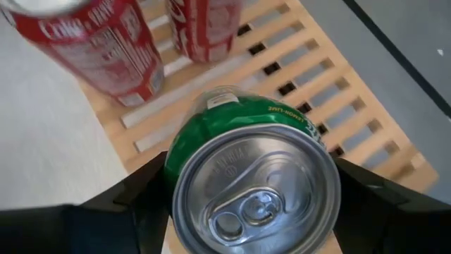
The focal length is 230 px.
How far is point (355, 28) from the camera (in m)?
0.47
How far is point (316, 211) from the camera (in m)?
0.08
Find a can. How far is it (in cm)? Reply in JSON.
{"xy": [204, 20], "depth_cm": 17.3}
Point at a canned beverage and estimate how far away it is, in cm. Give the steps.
Position in the image: (251, 173)
Edges: (164, 169), (337, 171)
Apparent span = √((337 - 164)² + (171 - 169)²) = 173 px
True span ≈ 6.1 cm
Distance from the camera = focal length · true span / apparent span = 230 · 6.1 / 173 = 8.1 cm
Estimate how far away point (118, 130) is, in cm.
20.9
